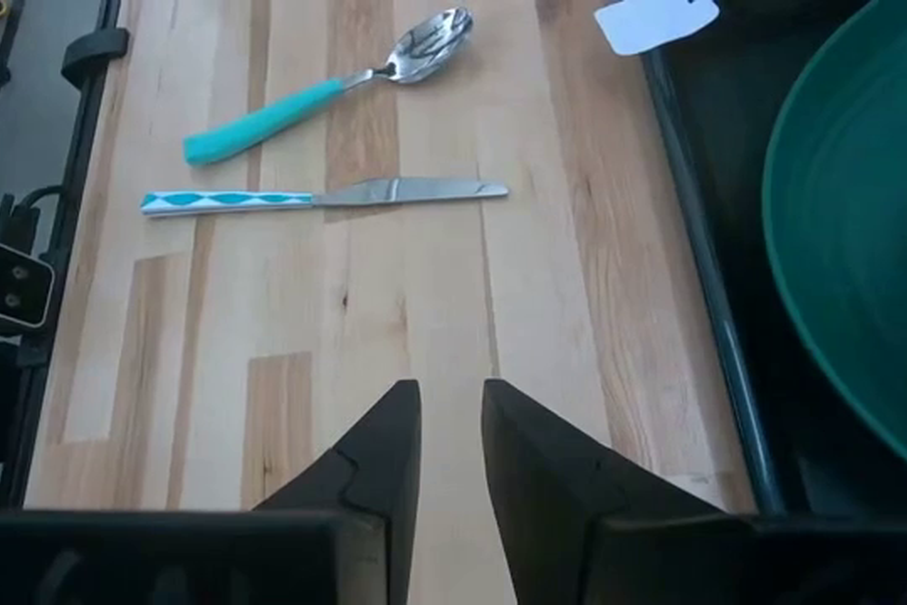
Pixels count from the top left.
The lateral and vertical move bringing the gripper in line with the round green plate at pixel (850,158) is 0.181 m to the right and 0.034 m up.
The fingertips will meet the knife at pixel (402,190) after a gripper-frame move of 0.008 m to the left, 0.010 m up and 0.209 m forward.
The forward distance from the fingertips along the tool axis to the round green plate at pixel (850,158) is 0.141 m.
